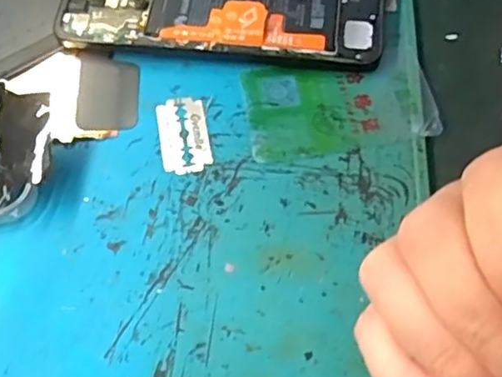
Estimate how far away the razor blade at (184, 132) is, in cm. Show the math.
Edges: (178, 98), (191, 175)
Real size ~ 3.7 cm
Size in pixels = sqrt((191 - 178)**2 + (175 - 98)**2) = 78 px
Focal length ~ 610 px
Distance = focal length * real size / size in pixels = 610 * 3.7 / 78 = 28.9 cm
